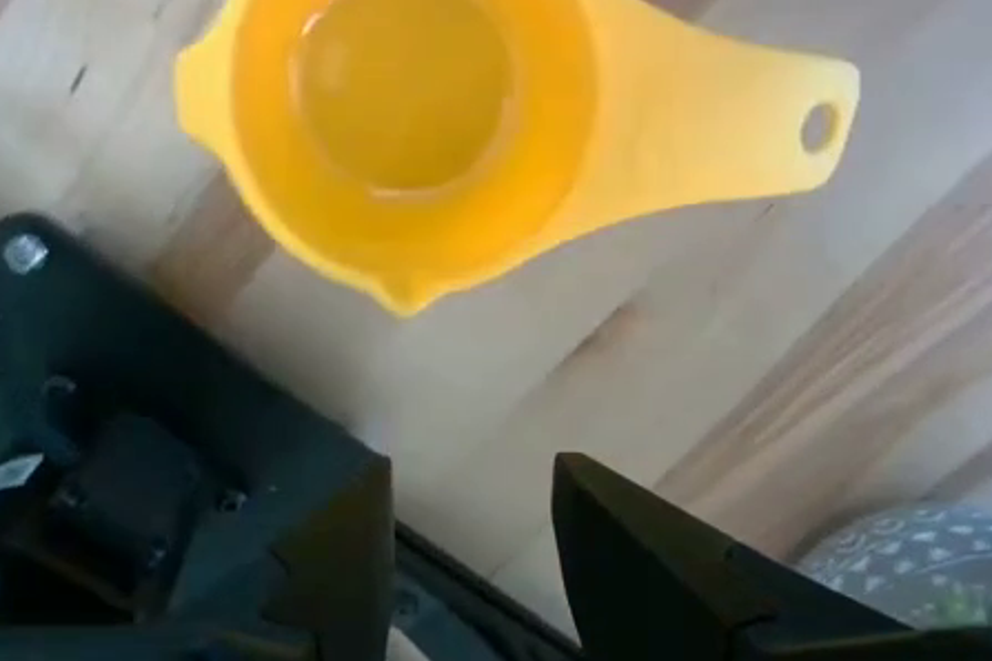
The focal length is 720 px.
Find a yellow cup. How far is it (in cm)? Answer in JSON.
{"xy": [422, 109], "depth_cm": 18.4}
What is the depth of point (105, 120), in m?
0.187
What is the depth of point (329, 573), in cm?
6.8
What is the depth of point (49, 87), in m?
0.183
